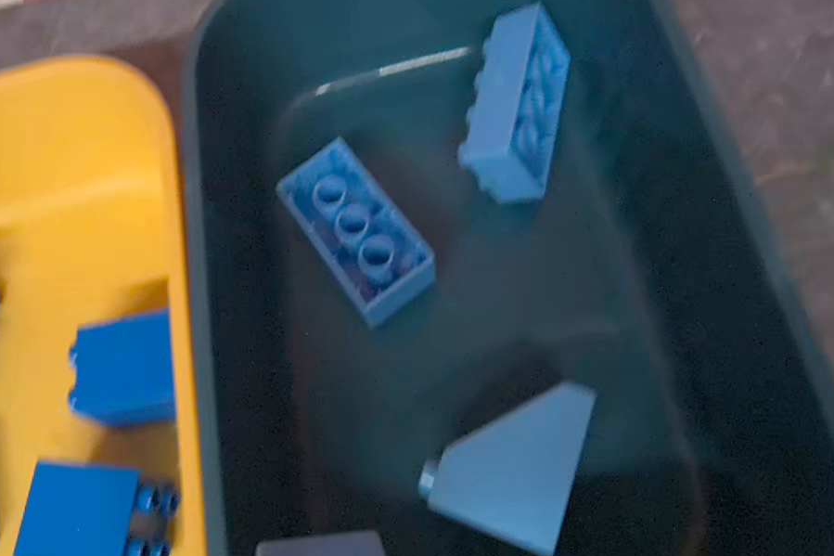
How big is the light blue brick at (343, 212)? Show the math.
Actual size: about 6.8 cm
Edge pixels: (306, 162), (409, 301)
Size in the image = sqrt((409 - 306)^2 + (301 - 162)^2) = 173 px
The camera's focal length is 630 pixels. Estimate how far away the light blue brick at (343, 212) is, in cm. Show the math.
Depth = focal length * actual size / size in the image = 630 * 6.8 / 173 = 24.8 cm
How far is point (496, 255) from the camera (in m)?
0.246
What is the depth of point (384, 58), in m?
0.277
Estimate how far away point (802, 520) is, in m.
0.160
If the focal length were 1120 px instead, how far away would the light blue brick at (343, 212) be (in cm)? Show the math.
Depth = focal length * actual size / size in the image = 1120 * 6.8 / 173 = 44.0 cm
